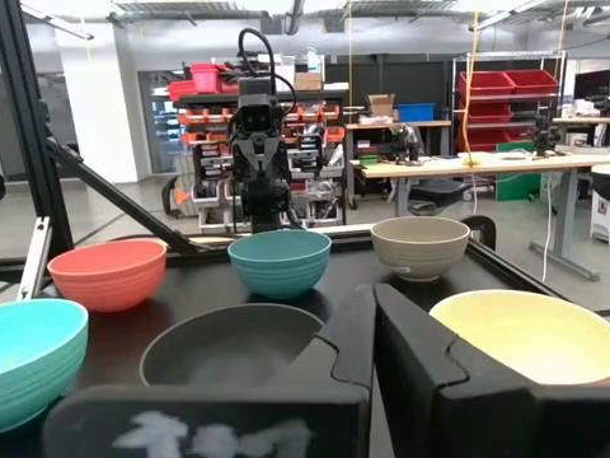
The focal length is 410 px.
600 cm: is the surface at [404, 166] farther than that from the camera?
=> No.
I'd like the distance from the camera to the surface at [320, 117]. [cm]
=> About 240.9 cm.
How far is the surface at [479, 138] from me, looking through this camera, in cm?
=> About 446.8 cm.
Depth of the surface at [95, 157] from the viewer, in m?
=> About 5.461 m.
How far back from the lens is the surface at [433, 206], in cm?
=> About 357.8 cm.
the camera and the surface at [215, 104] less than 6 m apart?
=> Yes.
